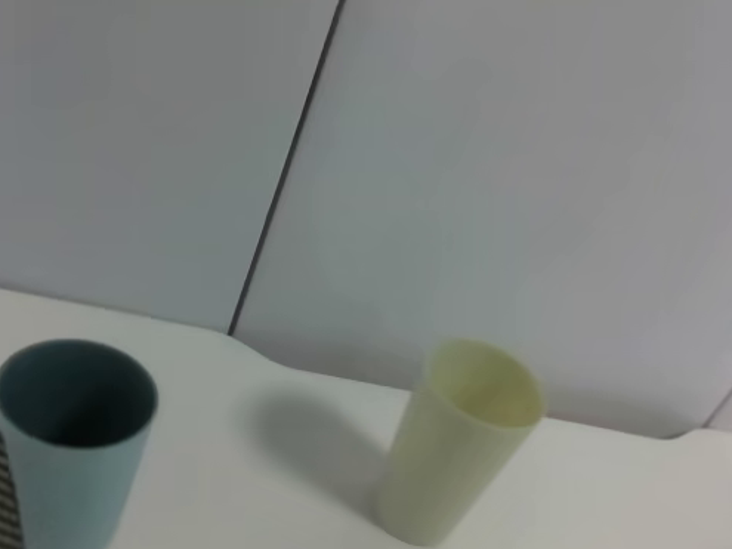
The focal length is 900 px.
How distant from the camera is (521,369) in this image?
1.598ft

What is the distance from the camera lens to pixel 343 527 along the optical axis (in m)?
0.479

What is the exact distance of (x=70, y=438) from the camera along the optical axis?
1.402ft

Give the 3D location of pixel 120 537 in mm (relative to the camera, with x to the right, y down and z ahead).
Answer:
(-114, 122, 420)

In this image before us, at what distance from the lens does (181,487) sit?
18.00 inches

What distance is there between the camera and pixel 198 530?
1.442 feet

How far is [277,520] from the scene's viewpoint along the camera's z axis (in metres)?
0.466

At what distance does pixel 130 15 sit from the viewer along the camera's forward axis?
0.465 m

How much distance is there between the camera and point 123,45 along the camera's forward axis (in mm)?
473

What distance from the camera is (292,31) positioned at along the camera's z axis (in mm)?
483

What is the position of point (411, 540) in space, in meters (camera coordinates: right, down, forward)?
(0.024, 0.142, 0.484)

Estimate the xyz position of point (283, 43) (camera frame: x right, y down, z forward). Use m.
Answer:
(-0.045, -0.125, 0.486)
